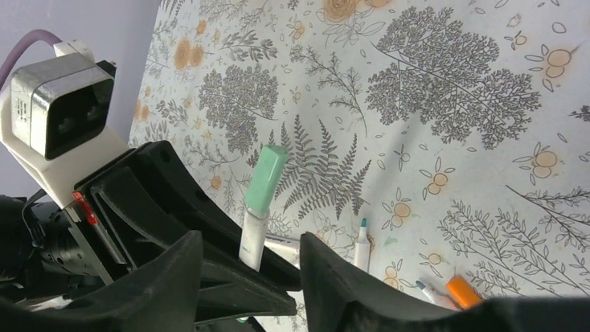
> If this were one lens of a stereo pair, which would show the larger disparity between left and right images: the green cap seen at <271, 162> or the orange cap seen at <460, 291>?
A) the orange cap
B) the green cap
B
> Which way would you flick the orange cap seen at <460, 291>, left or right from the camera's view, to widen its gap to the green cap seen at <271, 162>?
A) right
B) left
A
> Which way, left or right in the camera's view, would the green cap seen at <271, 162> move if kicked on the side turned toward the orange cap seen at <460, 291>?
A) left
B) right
A
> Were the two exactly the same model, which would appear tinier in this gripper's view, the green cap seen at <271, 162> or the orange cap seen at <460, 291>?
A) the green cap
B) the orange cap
B
